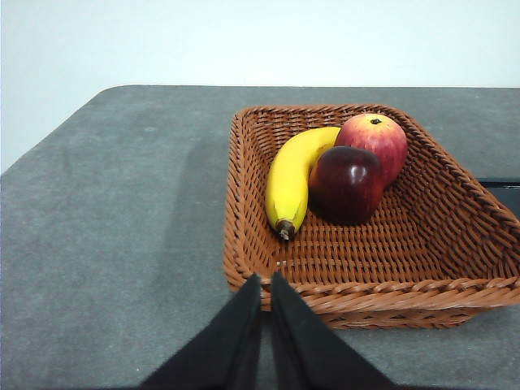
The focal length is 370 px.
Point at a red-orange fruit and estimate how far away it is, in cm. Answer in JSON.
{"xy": [374, 140], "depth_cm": 33.5}
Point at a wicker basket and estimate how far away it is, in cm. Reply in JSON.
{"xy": [358, 296], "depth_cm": 19.5}
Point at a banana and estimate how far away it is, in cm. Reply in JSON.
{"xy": [293, 179], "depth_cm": 31.9}
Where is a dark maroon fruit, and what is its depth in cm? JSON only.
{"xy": [345, 184], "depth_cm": 30.1}
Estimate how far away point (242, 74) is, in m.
0.706
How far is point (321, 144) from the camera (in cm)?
37.8
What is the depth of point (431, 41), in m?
0.683
